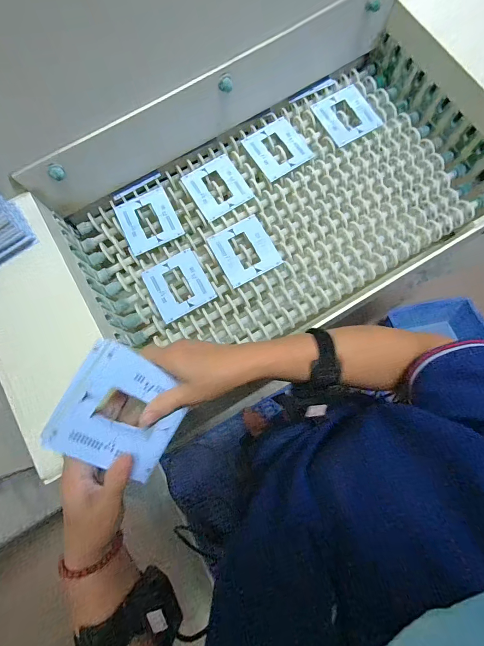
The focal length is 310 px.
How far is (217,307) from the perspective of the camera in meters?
0.54

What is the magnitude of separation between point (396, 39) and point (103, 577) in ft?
3.06

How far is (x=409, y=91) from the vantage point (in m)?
0.61

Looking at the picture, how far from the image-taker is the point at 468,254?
163.1cm

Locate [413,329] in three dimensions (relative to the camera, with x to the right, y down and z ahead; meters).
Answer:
(0.741, 0.027, 1.328)

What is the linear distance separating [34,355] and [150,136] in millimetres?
442

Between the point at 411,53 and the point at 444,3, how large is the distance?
0.21 metres

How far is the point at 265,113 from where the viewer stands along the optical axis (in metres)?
0.62

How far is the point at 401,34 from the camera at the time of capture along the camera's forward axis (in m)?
0.57

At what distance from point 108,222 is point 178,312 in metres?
0.24

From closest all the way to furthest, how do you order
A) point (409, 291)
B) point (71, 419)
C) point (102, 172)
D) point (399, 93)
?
point (71, 419)
point (102, 172)
point (399, 93)
point (409, 291)

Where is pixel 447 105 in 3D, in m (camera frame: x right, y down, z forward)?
(0.379, -0.402, 0.569)

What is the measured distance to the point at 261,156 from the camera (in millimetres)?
594

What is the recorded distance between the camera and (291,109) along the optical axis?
62.1 cm

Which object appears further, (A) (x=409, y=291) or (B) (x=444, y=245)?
(A) (x=409, y=291)

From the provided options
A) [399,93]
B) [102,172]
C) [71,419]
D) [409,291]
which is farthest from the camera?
[409,291]

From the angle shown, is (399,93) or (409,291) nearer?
(399,93)

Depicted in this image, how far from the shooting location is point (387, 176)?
0.59 metres

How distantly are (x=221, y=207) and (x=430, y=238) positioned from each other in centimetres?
39.0

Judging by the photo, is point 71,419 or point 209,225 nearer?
point 71,419

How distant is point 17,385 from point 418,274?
169.3cm

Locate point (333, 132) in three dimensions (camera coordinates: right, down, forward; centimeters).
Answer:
(17.8, -37.0, 59.9)

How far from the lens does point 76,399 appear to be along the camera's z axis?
0.885ft
